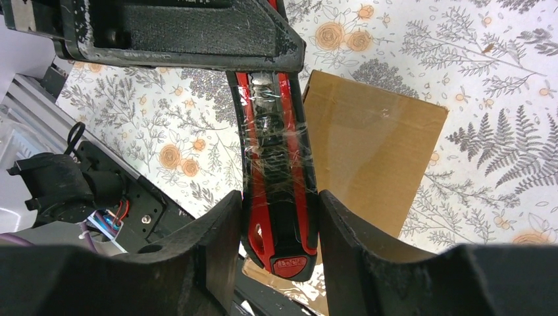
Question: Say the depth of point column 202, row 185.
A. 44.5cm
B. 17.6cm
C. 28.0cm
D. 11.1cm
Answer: A

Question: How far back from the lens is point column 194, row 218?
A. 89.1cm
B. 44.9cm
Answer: B

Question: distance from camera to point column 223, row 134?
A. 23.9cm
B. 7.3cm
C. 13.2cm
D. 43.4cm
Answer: D

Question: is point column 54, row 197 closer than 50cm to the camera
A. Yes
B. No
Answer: A

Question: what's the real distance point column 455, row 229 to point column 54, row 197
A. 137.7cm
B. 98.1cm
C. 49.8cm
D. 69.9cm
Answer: C

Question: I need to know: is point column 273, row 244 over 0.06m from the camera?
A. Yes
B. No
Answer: A

